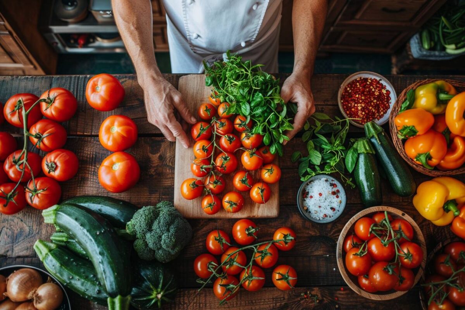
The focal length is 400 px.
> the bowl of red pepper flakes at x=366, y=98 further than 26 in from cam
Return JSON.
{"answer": true}
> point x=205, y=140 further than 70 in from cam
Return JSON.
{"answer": false}
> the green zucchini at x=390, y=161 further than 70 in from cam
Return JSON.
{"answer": false}
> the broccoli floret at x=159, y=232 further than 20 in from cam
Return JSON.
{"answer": true}
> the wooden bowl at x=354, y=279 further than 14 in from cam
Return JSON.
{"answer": true}
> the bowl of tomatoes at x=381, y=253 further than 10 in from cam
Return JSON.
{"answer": true}
